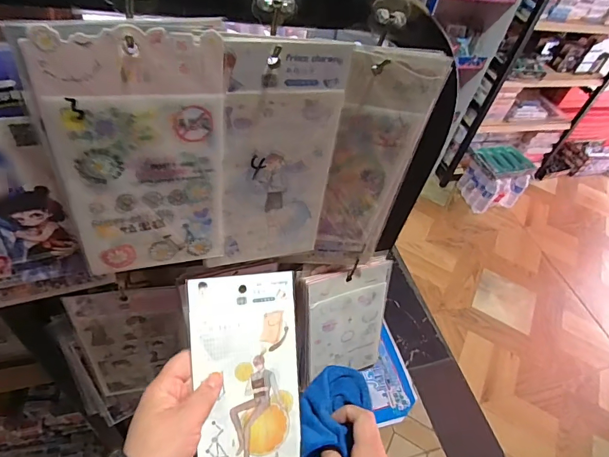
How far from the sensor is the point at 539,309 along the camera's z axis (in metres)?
1.709

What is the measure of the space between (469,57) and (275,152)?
1754mm

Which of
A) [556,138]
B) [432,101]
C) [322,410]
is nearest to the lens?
[432,101]

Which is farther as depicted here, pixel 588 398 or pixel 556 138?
pixel 556 138

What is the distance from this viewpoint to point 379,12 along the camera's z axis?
0.852ft

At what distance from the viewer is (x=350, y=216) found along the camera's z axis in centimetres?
37.9

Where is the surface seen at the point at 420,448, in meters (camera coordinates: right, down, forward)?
(0.380, 0.720, 1.269)

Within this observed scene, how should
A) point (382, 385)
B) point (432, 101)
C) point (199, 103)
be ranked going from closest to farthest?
1. point (199, 103)
2. point (432, 101)
3. point (382, 385)

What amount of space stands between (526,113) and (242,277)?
2008 millimetres

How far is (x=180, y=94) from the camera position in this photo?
0.809ft

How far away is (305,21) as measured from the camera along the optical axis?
257mm

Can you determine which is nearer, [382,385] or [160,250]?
[160,250]

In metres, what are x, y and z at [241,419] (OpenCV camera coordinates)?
(-0.059, 0.179, 0.367)

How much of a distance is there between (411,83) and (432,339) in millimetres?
1441

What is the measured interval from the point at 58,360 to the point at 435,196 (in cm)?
197.5

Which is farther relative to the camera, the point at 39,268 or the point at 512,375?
the point at 512,375

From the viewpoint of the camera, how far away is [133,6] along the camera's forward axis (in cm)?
21.9

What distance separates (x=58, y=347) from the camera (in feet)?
1.346

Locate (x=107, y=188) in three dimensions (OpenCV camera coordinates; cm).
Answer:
(-12.9, -2.6, 27.0)

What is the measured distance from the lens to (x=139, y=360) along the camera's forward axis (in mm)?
448

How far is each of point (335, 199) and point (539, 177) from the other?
7.556 feet

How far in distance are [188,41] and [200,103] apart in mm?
36

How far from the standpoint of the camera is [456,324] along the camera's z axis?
1.617m
